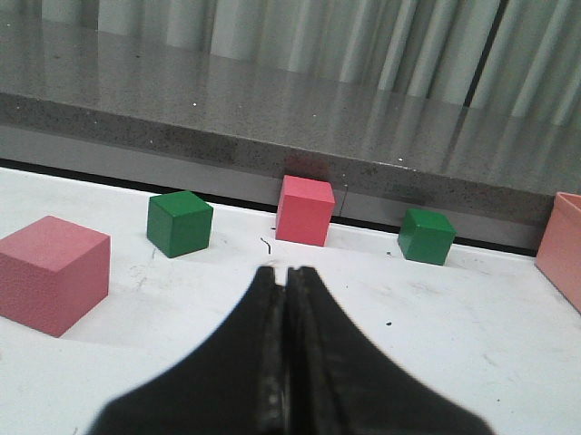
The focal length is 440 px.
The pink cube located at x=53, y=260 doesn't move, so does the pink bin located at x=559, y=251 have to travel farther from the camera or closer to the camera to get to it?
Closer

Is the green cube located at x=178, y=217 small enough across to fit between gripper fingers set to 0.1 metres?
Yes

Which horizontal direction does the pink bin located at x=559, y=251 take toward the green cube located at x=178, y=217 in this image, right or left?
Left

The pink cube located at x=53, y=260 is fixed in place; which horizontal direction should the green cube located at x=178, y=217 be shifted to reach it?
Left

